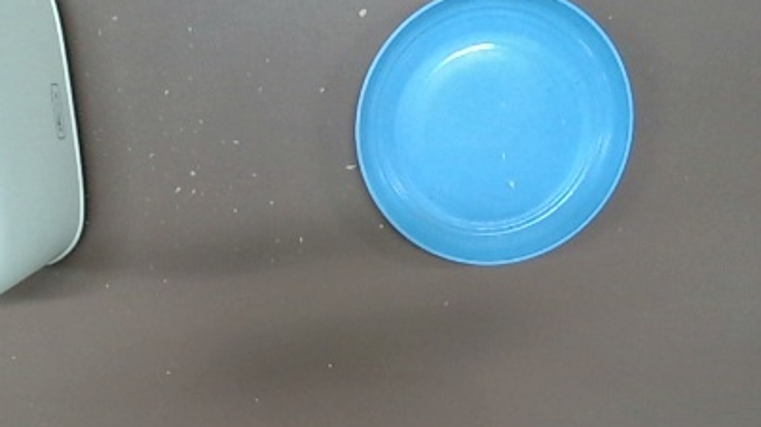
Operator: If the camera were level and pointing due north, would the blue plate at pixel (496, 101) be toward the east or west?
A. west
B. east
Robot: B.
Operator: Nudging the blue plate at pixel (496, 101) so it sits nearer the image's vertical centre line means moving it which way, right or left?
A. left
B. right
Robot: A.
